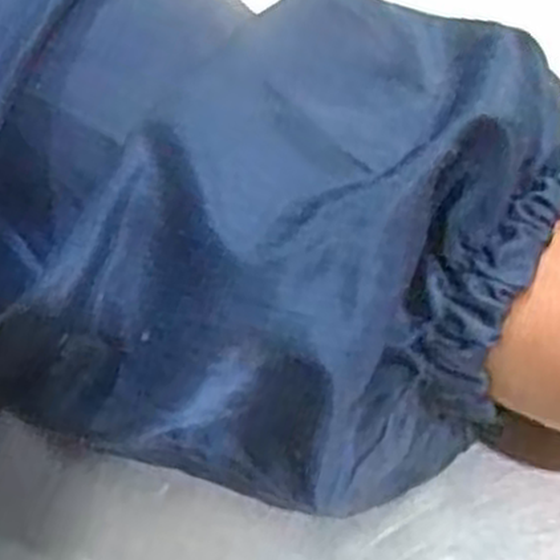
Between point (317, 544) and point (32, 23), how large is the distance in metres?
0.158

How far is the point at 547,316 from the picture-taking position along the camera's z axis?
211 mm

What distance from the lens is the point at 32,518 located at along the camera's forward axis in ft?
0.922

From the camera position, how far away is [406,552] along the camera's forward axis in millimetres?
266

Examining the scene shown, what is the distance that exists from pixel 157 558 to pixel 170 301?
85mm

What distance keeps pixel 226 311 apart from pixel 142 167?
38 millimetres

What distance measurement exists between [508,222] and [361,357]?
4.6 centimetres

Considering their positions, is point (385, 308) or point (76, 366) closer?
point (385, 308)

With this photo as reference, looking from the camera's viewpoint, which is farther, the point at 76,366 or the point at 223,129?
the point at 76,366

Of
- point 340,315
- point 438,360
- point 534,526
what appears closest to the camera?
point 340,315

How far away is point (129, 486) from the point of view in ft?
0.913

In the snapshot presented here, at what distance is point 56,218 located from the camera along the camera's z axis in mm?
261

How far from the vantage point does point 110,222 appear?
0.229 m

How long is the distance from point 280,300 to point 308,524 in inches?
3.74

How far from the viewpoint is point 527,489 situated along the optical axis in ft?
0.890

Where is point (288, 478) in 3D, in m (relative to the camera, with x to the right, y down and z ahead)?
(0.002, 0.048, 0.236)

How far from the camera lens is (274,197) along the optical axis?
0.687 feet

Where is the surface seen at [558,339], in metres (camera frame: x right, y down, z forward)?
(0.060, 0.013, 0.209)

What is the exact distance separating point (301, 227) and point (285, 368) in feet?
0.099

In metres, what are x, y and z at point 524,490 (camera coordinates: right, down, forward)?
(0.068, 0.059, 0.271)

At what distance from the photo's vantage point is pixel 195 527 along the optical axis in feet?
0.894

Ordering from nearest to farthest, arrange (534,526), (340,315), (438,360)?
(340,315) < (438,360) < (534,526)
